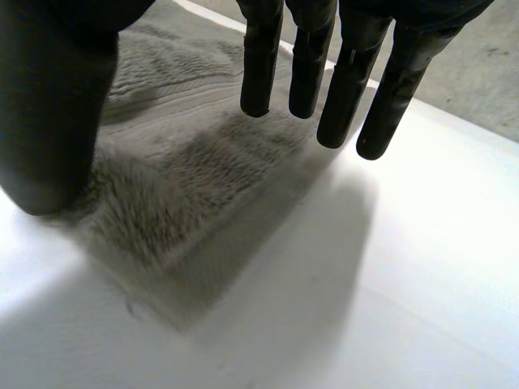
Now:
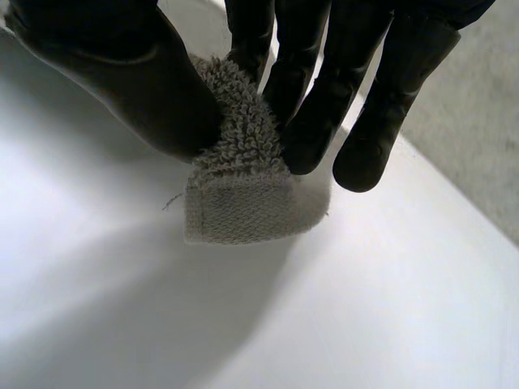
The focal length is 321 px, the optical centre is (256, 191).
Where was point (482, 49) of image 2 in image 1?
out of view
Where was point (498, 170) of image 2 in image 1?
[488, 81]
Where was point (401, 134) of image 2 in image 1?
[378, 81]
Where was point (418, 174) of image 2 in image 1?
[418, 111]
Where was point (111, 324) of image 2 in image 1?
out of view
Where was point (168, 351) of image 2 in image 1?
out of view
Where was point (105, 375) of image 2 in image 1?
out of view
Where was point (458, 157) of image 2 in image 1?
[444, 83]
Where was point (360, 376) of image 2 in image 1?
out of view
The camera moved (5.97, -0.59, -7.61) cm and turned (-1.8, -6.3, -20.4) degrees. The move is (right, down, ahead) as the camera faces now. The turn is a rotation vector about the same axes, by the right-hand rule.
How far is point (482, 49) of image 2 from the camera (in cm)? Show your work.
Match in image 1: out of view, so can't triangulate
Estimated depth: about 51.1 cm
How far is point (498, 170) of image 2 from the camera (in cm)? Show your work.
Match in image 1: (488, 81)
Lens distortion: small
Corrected for the turn = (488, 81) rotated by (1.8, 6.3, 20.4) degrees = (578, 163)
Parallax in x = 578 - 498 = 80 px
Pixels from centre = 578 - 256 = 322 px
Depth = (focal length * move right - pixels from centre * move ahead) / parallax = (321 * 5.97 - 322 * (-7.61)) / 80 = (1916.37 - (-2450.42)) / 80 = 4366.79 / 80 = 54.6 cm
